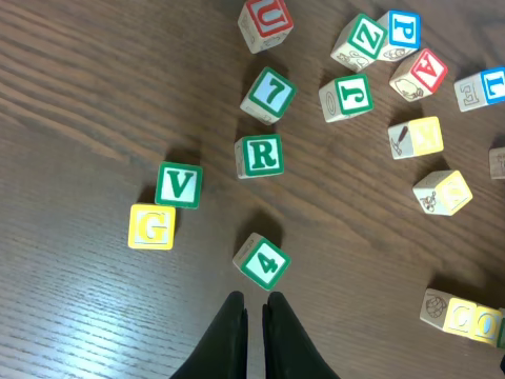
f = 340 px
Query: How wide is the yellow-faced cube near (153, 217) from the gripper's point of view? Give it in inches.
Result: approx. 1.2 inches
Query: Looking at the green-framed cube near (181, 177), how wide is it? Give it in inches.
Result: approx. 1.2 inches
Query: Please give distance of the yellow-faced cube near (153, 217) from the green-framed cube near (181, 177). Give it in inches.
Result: approx. 1.3 inches
